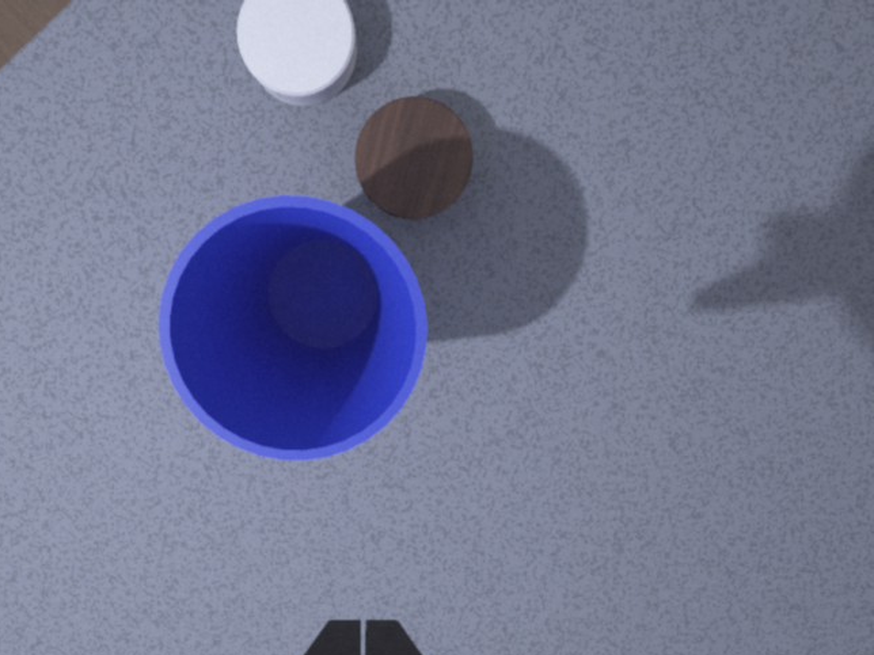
[request] After going 400 mm forward, am I still short of the cup at pixel 292,327?
[reply] nope
[request] Please state the horizontal and vertical adjustment that aligns the gripper's axis with the cylinder at pixel 299,48.
[reply] left by 24 mm; up by 137 mm
[request] Tell me how far into the scene the cylinder at pixel 299,48 sits, measured from the camera.
[reply] 266 mm
